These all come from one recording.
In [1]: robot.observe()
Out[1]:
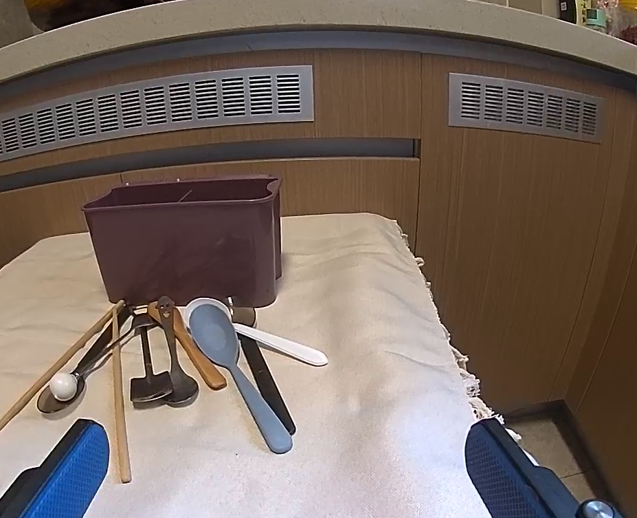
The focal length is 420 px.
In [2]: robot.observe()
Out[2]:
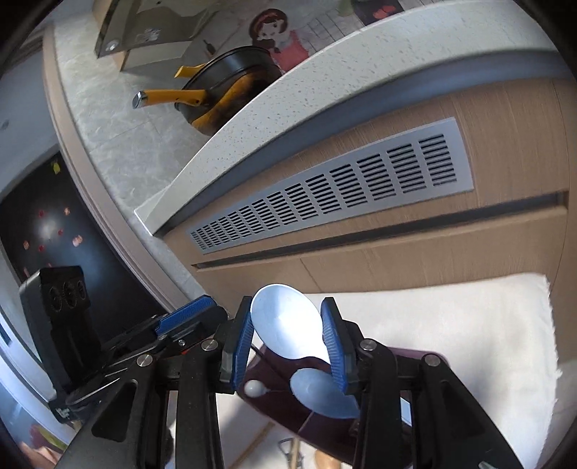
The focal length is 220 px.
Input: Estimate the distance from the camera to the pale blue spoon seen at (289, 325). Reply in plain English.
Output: I'd say 11.3 centimeters.
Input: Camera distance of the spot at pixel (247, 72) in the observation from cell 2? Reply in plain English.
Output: Depth: 40.3 centimeters.
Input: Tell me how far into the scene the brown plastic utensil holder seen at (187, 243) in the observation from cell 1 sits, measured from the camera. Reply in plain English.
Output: Roughly 36.4 centimeters from the viewpoint.
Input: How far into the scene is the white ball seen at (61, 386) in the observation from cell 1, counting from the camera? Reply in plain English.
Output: Approximately 26.0 centimeters.
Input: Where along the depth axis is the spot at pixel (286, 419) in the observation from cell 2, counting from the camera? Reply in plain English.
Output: The depth is 14.8 centimeters.
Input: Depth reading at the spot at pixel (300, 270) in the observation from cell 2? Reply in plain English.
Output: 40.8 centimeters or so.
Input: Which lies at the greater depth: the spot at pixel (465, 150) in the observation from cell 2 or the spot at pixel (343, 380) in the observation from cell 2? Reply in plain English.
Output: The spot at pixel (465, 150) in the observation from cell 2 is the farther one.
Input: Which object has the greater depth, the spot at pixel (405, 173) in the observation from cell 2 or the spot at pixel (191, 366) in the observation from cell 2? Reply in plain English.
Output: Farther: the spot at pixel (405, 173) in the observation from cell 2
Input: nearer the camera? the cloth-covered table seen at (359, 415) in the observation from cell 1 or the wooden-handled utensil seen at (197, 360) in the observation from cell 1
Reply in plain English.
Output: The cloth-covered table, by the look of it.
